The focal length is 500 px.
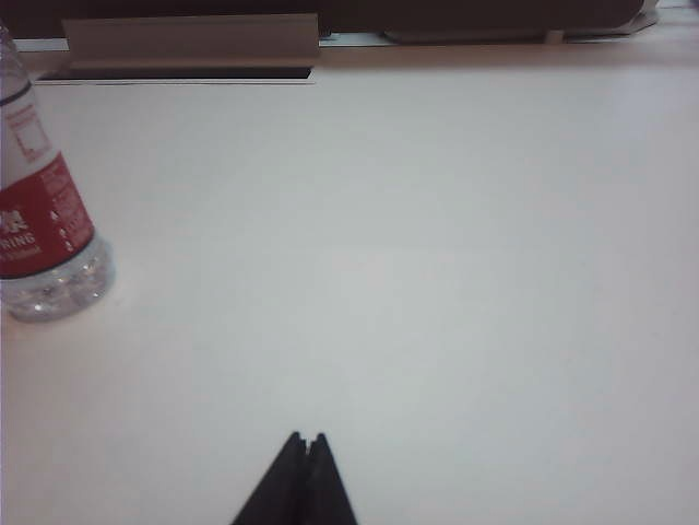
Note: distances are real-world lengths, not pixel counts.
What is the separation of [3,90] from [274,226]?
0.177 m

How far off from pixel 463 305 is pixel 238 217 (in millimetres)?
185

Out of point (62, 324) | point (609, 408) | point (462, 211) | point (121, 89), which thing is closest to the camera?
point (609, 408)

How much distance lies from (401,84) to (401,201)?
0.259m

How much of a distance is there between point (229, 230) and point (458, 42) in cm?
50.2

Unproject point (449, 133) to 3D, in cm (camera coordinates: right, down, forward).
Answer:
(9.0, -12.1, 47.5)

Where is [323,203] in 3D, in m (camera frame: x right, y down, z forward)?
(-0.025, -0.044, 0.387)

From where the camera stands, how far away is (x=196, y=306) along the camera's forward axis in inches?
11.79

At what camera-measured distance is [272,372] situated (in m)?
0.257

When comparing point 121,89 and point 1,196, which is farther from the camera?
point 121,89

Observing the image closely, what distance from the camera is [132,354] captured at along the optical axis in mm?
272

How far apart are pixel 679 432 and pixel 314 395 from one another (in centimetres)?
16.5

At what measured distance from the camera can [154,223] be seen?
376 millimetres

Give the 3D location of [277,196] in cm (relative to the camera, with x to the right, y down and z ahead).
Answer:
(-6.3, -5.2, 40.0)

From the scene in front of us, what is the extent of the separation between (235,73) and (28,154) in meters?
0.441

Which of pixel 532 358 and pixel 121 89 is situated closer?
pixel 532 358

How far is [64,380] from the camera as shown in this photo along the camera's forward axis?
10.24 inches

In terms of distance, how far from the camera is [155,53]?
2.338 ft

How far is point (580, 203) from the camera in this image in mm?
368

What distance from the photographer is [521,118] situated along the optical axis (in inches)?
19.37

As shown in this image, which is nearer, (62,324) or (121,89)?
(62,324)

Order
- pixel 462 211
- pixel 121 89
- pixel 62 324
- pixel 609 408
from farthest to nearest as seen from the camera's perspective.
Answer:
pixel 121 89, pixel 462 211, pixel 62 324, pixel 609 408

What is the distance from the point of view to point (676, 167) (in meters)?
0.404
